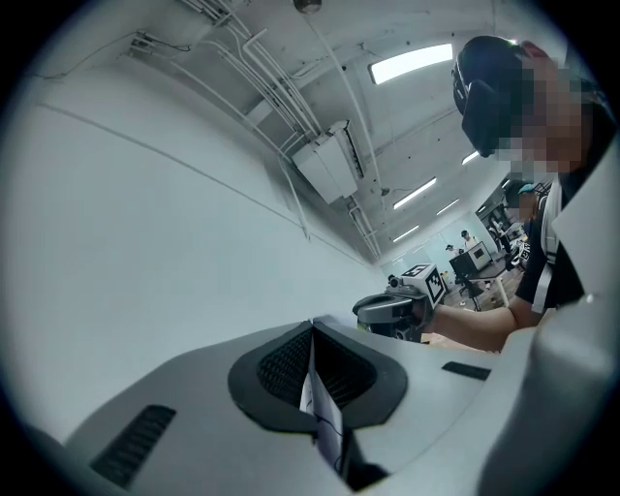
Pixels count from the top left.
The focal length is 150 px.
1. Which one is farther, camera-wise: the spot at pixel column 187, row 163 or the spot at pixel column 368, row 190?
My answer is the spot at pixel column 368, row 190.
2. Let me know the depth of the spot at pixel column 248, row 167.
Somewhere near 0.94 meters.
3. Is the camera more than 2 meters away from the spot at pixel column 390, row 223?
Yes
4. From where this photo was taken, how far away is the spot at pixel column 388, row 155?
2.47 meters, roughly.
